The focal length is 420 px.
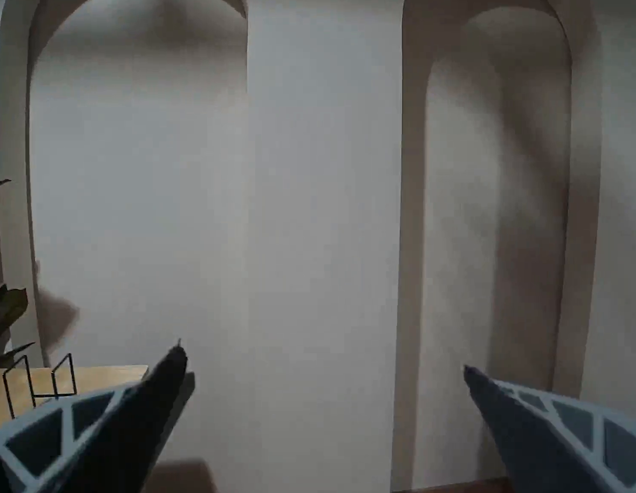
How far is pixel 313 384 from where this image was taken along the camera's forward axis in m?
1.398

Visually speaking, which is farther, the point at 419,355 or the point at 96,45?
the point at 419,355

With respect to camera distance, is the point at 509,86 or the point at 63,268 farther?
the point at 509,86

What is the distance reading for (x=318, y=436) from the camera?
1.421 meters

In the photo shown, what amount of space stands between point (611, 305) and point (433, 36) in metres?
1.252

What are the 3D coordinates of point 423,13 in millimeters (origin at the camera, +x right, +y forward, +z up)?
(392, 1507, 879)

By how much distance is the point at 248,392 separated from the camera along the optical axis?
157.0 centimetres

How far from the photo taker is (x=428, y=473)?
170.5 centimetres

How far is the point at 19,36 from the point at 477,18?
165.9 cm

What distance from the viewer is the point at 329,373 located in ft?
4.593

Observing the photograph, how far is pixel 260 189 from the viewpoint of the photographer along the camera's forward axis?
131.6cm

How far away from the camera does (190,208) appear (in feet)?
4.848

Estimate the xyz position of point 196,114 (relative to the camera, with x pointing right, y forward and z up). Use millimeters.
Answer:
(-424, 1448, 462)

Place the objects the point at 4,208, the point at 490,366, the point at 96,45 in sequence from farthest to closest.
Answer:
the point at 490,366 > the point at 96,45 > the point at 4,208

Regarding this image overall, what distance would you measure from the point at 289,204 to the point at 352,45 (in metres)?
0.545

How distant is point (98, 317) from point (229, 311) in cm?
48.2

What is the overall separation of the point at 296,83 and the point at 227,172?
0.399 metres

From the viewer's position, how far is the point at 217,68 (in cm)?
143.8

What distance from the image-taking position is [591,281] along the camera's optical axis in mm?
1498

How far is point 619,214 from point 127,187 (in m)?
1.831

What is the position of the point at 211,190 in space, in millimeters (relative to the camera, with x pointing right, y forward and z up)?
(-378, 1479, 199)

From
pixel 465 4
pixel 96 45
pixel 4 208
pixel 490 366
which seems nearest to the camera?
pixel 4 208

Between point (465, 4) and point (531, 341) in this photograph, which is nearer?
point (465, 4)
